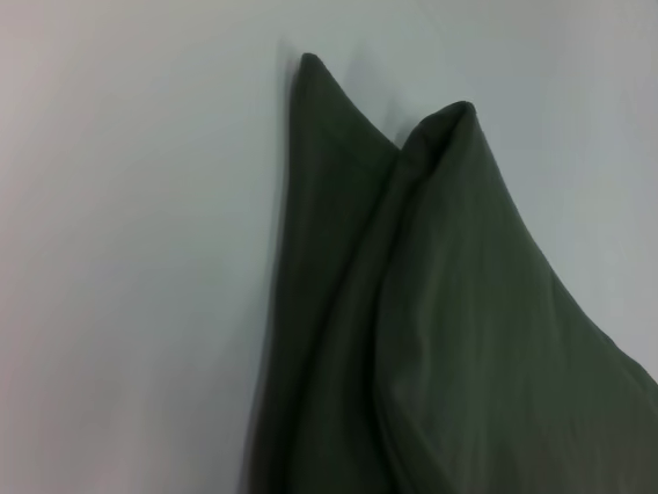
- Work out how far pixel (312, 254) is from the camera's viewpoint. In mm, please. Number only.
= 235
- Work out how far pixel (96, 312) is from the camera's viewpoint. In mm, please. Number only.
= 167
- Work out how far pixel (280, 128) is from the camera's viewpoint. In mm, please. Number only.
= 243
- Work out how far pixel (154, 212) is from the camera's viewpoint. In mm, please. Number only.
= 188
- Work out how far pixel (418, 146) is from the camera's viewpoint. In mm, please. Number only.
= 290
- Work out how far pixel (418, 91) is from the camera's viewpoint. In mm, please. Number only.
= 336
